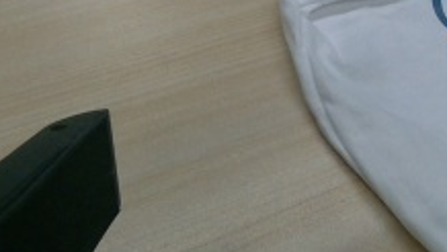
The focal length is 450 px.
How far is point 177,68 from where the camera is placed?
0.17m

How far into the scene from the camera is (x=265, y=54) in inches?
6.67

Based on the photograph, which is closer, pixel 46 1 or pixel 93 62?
pixel 93 62

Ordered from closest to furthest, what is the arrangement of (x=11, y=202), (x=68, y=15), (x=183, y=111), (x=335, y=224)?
(x=11, y=202)
(x=335, y=224)
(x=183, y=111)
(x=68, y=15)

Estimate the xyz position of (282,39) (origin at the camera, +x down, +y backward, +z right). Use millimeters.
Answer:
(-34, -173, 23)

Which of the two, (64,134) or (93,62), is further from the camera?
(93,62)

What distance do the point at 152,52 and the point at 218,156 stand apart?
0.05m

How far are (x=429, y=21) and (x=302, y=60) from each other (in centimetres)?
5.8

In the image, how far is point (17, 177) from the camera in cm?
6.9

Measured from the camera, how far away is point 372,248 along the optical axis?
0.13 meters

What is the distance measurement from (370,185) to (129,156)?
7.6 cm

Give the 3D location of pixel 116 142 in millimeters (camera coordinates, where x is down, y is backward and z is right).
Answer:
(5, -150, -34)

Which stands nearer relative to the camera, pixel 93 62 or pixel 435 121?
pixel 435 121

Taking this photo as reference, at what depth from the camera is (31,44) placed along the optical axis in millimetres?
176

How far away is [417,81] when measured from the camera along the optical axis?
0.16 m

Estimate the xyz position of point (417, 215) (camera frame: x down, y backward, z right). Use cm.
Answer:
(2.7, -12.8, 5.8)

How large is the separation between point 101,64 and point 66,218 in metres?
0.10

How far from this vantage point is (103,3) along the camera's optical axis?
188 mm

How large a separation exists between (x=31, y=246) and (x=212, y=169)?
7.8 centimetres

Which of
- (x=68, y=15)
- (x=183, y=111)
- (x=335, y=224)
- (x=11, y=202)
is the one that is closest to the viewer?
(x=11, y=202)

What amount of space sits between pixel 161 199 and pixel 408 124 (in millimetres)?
85

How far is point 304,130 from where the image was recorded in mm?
150

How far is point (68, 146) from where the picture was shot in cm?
7.7
